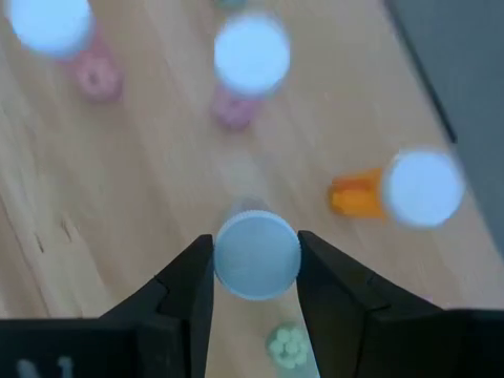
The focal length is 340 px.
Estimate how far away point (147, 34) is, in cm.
17.9
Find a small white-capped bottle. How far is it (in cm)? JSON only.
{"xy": [257, 255], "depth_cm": 9.6}
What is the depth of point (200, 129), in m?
0.178
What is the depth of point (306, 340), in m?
0.170
